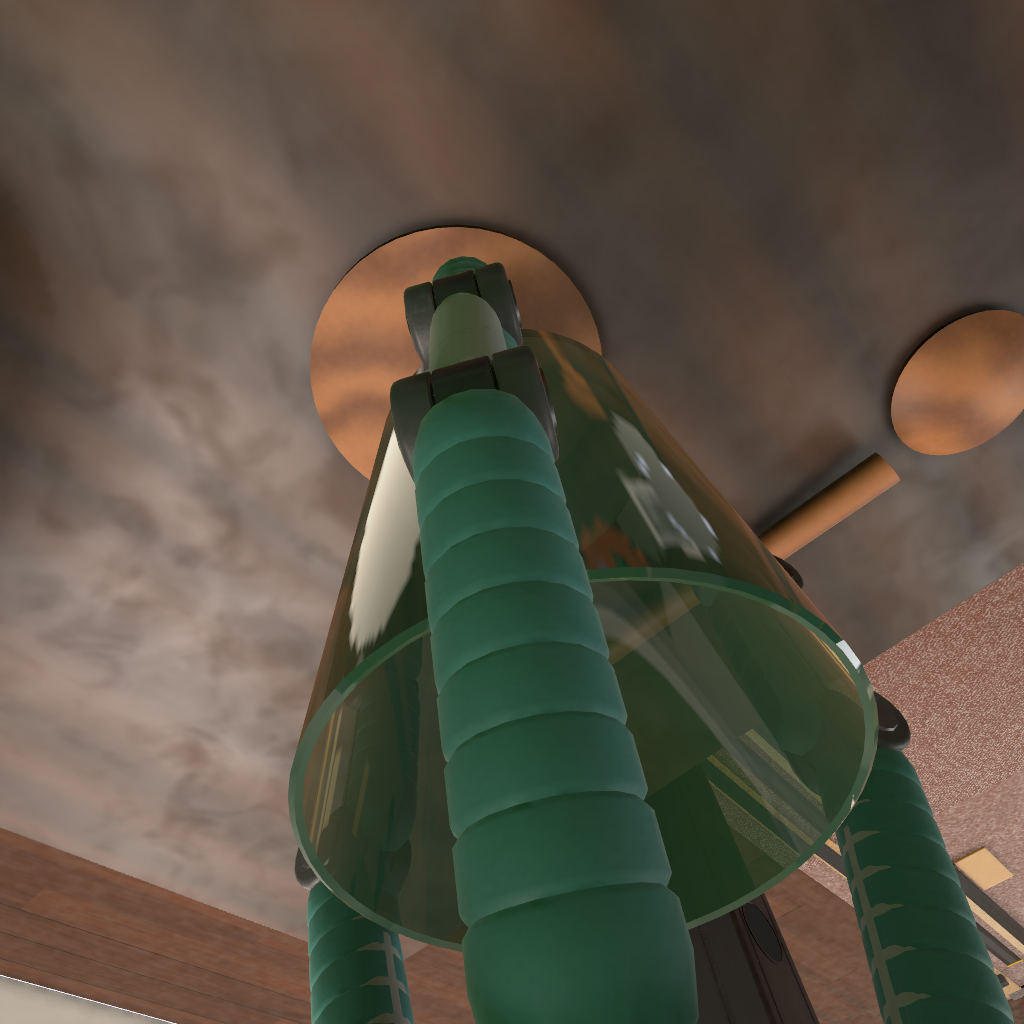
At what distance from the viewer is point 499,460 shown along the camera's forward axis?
0.219ft

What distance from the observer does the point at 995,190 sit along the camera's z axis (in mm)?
223

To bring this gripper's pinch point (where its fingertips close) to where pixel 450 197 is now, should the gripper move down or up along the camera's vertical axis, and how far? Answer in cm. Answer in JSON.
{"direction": "up", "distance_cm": 9.1}

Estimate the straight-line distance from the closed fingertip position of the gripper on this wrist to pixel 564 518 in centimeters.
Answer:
11.0

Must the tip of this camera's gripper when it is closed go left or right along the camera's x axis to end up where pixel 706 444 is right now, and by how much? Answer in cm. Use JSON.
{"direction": "right", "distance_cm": 7.3}

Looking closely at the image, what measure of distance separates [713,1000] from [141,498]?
71.4 cm

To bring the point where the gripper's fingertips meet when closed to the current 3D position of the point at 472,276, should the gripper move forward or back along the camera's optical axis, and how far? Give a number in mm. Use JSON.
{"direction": "back", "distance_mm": 62}

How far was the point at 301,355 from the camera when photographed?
0.227 meters

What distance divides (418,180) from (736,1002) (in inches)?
29.78

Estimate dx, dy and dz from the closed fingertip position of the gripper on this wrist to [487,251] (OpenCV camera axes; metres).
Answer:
(-0.010, -0.076, 0.036)

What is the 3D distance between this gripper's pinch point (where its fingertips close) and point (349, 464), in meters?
0.098

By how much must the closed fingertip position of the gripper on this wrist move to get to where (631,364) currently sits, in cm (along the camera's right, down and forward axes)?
(4.0, -4.7, 6.5)

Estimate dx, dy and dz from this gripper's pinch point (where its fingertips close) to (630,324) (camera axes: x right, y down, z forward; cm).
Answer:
(3.9, -5.9, 5.8)

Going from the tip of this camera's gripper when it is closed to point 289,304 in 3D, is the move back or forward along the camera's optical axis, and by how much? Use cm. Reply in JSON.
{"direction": "forward", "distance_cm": 4.2}

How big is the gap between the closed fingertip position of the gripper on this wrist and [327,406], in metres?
0.092

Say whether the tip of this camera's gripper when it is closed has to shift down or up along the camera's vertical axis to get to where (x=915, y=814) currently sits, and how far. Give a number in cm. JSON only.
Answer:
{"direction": "down", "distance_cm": 5.5}

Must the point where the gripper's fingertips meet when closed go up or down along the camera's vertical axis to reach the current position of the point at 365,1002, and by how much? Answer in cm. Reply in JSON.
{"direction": "down", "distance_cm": 8.2}

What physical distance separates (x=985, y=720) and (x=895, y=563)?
5.938ft

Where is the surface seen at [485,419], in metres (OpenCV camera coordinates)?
(-0.003, -0.010, 0.070)

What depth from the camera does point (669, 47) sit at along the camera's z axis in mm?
193
